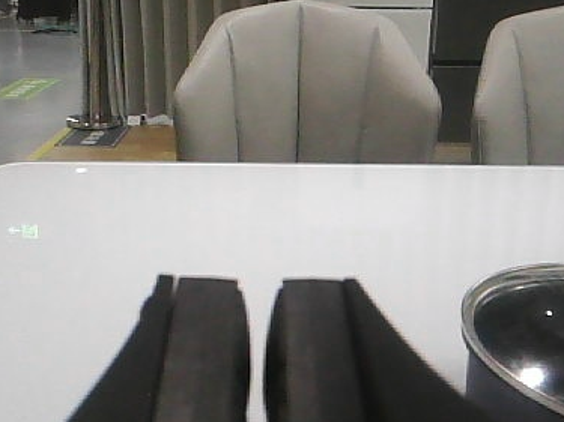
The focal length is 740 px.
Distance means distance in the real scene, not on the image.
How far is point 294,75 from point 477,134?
35.2cm

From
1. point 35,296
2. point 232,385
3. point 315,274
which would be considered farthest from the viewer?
point 315,274

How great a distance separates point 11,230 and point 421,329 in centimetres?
40.0

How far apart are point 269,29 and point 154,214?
692mm

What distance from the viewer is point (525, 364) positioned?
1.164ft

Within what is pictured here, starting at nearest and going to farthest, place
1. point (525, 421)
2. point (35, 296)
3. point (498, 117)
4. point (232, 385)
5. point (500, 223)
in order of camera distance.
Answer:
point (232, 385) → point (525, 421) → point (35, 296) → point (500, 223) → point (498, 117)

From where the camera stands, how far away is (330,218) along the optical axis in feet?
2.505

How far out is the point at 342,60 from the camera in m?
1.352

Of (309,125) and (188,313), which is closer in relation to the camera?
(188,313)

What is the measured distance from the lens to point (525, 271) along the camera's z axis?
0.444 metres

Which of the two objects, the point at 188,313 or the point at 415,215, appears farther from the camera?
the point at 415,215

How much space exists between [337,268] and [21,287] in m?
0.266

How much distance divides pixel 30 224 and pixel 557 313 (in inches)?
20.17

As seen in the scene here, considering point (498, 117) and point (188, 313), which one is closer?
point (188, 313)

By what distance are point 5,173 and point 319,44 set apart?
695 millimetres

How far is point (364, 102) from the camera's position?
4.406ft

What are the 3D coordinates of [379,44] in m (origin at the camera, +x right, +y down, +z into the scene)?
(0.179, -0.304, 1.333)

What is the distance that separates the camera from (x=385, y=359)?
0.095 meters

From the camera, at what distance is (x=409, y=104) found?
1288 mm

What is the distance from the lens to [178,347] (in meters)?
0.097

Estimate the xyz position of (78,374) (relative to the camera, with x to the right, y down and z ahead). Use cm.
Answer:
(-13.3, 10.7, 49.2)

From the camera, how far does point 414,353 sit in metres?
0.098

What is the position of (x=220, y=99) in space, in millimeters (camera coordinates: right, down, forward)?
(-110, -199, 1303)
